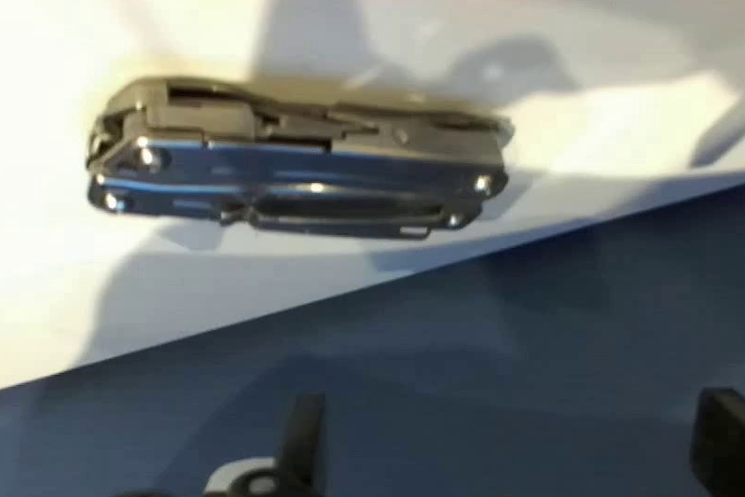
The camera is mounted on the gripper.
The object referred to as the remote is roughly 3.8 inches long.
